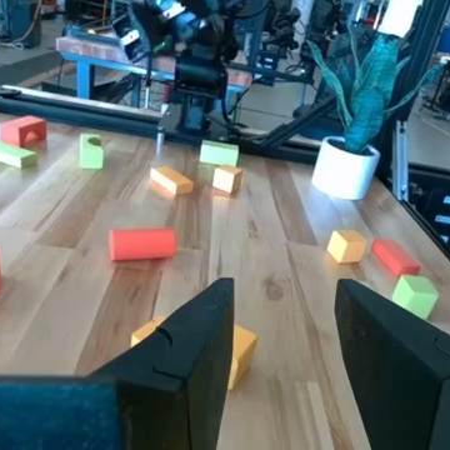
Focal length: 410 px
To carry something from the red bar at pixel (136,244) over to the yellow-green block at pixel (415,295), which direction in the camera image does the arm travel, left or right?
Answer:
right
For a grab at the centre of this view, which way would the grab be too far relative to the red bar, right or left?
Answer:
right
